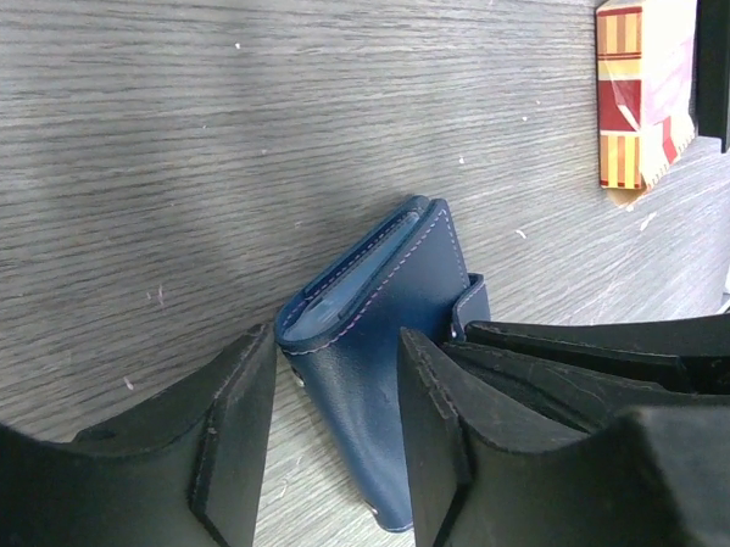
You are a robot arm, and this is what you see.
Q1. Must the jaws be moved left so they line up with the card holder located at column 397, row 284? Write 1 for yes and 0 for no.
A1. 0

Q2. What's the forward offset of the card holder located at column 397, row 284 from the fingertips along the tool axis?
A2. 0.6 inches.

